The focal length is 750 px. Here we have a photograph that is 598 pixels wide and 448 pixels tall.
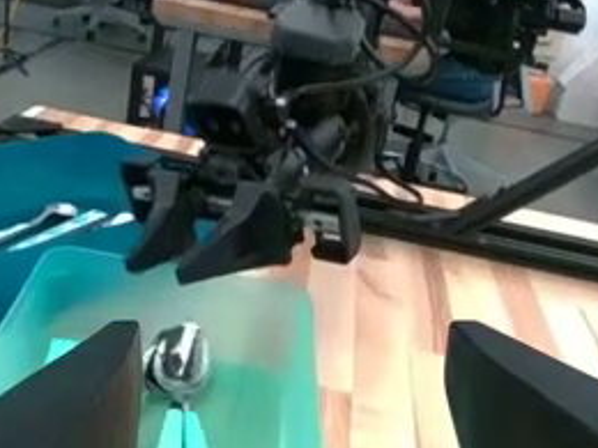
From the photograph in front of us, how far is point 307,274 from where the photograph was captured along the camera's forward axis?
683 mm

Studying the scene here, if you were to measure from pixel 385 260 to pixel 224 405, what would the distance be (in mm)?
301

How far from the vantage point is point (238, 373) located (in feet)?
1.702

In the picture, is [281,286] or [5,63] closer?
[281,286]

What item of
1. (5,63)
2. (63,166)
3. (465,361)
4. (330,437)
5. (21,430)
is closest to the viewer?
(21,430)

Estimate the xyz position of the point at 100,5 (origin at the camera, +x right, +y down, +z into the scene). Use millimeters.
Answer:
(-1291, -1412, 4714)

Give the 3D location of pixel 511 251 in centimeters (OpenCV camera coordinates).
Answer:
(21.9, 2.9, 80.1)

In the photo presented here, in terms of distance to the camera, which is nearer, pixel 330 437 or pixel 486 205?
pixel 330 437

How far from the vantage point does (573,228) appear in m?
0.912

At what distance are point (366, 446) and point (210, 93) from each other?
0.249m

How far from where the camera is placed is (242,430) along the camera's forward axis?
468mm

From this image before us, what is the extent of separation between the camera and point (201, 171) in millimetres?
506

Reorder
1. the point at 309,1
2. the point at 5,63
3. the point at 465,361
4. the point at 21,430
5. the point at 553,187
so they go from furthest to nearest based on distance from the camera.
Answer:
the point at 5,63 → the point at 553,187 → the point at 309,1 → the point at 465,361 → the point at 21,430

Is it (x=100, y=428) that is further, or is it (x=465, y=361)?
(x=465, y=361)

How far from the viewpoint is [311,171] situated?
0.494 metres

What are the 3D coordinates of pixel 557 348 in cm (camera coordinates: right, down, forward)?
(21.9, 10.6, 65.9)

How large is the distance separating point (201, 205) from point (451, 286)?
0.308 metres

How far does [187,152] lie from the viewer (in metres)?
0.912

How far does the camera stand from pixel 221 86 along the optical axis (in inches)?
18.82

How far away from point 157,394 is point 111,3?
469.3 centimetres

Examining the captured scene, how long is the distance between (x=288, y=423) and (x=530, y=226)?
0.511 meters

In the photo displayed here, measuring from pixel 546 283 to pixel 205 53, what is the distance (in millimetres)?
1862

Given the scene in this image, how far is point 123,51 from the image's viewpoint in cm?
452.3
